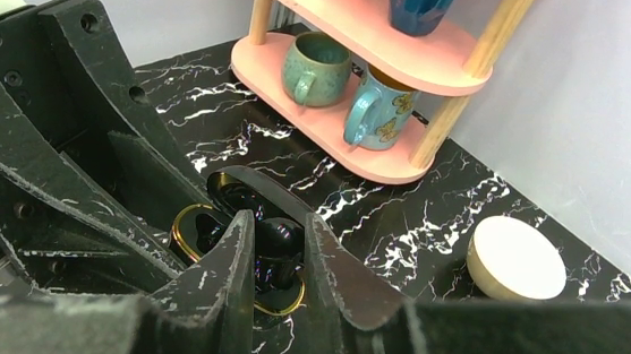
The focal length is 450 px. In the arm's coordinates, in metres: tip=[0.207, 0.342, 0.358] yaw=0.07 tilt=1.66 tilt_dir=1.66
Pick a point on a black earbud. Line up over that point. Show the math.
Black earbud: at (281, 248)
Spot straight below the gripper: (279, 224)
Gap right in the picture ≈ 0.002 m
Gap up in the picture ≈ -0.007 m
Picture right, in the arm's axes = (cos(yaw), sin(yaw)) = (cos(0.07), sin(0.07)) = (0.998, 0.070)
Picture up, in the arm's axes = (-sin(yaw), cos(yaw)) = (-0.070, 0.998)
Move = gap right · picture right + gap up · picture up = 0.002 · (0.998, 0.070) + (-0.007) · (-0.070, 0.998) = (0.002, -0.007) m
Goal = tip + move = (0.207, 0.342) + (0.002, -0.007) = (0.209, 0.335) m
Distance to move = √(0.002² + (-0.007)²) = 0.007 m
Lined up before moving (within 0.02 m)? 0.007 < 0.02, so yes
